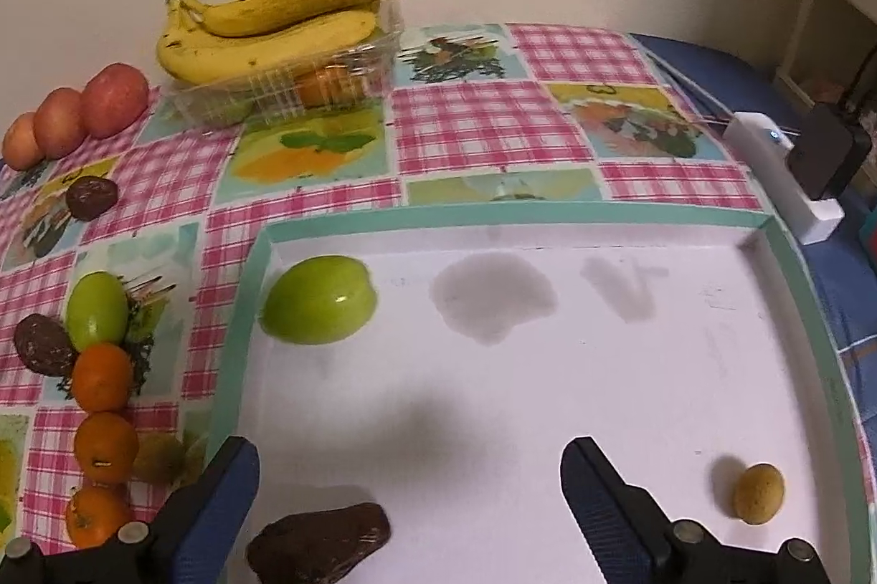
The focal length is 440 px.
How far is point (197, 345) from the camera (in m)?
0.212
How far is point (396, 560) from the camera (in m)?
0.153
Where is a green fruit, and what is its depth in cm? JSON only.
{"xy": [323, 299], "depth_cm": 17.5}
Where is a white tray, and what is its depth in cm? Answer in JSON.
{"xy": [669, 334], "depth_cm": 18.6}
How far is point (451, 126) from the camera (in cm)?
26.8
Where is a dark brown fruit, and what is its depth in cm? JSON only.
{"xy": [299, 554], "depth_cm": 13.3}
